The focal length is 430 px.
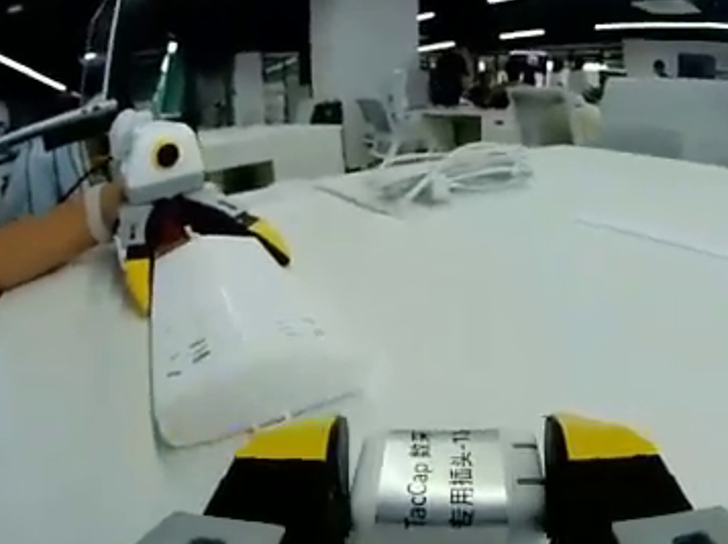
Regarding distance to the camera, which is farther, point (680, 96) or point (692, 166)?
point (680, 96)

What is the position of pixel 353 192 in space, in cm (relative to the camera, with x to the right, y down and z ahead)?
(-1.6, -11.1, 60.1)

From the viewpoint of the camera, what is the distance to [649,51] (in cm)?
387.5

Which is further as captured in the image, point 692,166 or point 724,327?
point 692,166

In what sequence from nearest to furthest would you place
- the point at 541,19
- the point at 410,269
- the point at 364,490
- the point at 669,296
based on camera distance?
the point at 364,490 < the point at 669,296 < the point at 410,269 < the point at 541,19

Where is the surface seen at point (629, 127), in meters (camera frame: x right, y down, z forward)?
(0.744, -0.412, 1.009)

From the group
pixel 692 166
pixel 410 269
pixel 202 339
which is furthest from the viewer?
pixel 692 166

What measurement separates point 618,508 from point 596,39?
586.0 cm

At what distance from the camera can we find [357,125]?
4396 mm

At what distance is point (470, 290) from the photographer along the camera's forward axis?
287 mm

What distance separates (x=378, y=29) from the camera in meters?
4.357

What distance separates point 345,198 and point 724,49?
214.80 inches

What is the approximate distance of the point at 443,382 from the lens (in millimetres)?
202

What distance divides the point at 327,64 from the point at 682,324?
15.955 feet

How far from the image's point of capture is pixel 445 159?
52.2cm

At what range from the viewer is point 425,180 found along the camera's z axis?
0.492 metres

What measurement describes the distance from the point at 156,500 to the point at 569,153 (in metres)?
1.044

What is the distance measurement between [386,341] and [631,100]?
3.857 ft

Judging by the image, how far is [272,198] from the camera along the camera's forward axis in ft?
2.089

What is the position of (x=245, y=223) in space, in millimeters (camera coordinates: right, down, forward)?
(-105, -41, 370)

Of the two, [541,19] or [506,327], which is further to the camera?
[541,19]

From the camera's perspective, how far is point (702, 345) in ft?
0.601

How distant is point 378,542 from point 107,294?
34.3cm
